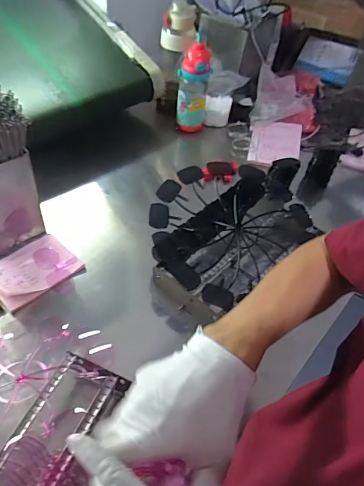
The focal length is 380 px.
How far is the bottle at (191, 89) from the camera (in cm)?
100.3
